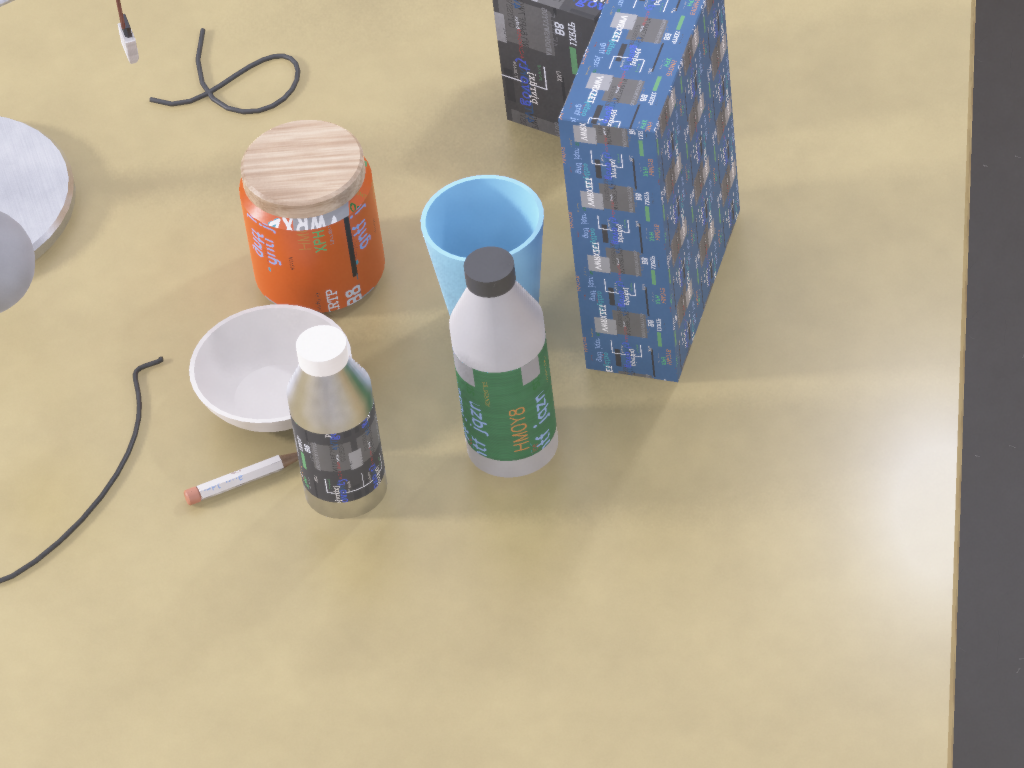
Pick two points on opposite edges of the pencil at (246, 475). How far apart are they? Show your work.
Actual size ~ 7.4 cm
Opposite edges: (185, 498), (297, 456)
Size in pixels = sqrt((297 - 185)**2 + (498 - 456)**2) = 120 px
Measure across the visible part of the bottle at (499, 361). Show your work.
Actual size ~ 5.5 cm
Opposite edges: (455, 367), (547, 355)
Size in pixels = sqrt((547 - 455)**2 + (367 - 355)**2) = 93 px
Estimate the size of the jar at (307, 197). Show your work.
Actual size ~ 12.2 cm
Opposite edges: (295, 121), (326, 311)
Size in pixels = sqrt((326 - 295)**2 + (311 - 121)**2) = 193 px
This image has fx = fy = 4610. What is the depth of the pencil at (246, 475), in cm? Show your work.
Distance from the camera = focal length * actual size / size in pixels = 4610 * 7.4 / 120 = 284.3 cm
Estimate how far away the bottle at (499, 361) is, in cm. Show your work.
Distance from the camera = focal length * actual size / size in pixels = 4610 * 5.5 / 93 = 272.6 cm
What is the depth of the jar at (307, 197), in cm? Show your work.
Distance from the camera = focal length * actual size / size in pixels = 4610 * 12.2 / 193 = 291.4 cm
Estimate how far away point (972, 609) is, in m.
3.929
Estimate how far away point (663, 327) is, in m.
2.833
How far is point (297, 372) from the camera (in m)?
2.754
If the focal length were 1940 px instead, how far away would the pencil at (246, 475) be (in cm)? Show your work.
Distance from the camera = focal length * actual size / size in pixels = 1940 * 7.4 / 120 = 119.6 cm
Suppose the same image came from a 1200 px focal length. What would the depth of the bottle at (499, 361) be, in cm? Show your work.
Distance from the camera = focal length * actual size / size in pixels = 1200 * 5.5 / 93 = 71.0 cm
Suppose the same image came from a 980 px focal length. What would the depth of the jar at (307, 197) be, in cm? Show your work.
Distance from the camera = focal length * actual size / size in pixels = 980 * 12.2 / 193 = 61.9 cm
